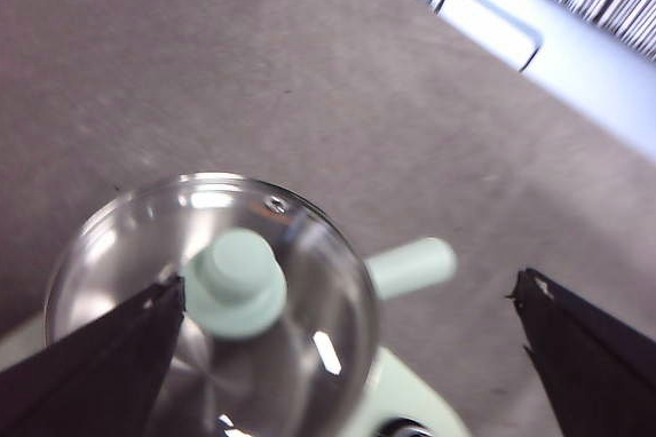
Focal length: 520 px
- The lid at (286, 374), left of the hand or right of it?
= left
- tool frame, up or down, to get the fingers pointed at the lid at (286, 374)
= down
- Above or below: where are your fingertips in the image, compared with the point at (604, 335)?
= above
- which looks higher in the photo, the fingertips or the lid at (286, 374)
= the fingertips
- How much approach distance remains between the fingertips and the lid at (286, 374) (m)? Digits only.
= 0.091
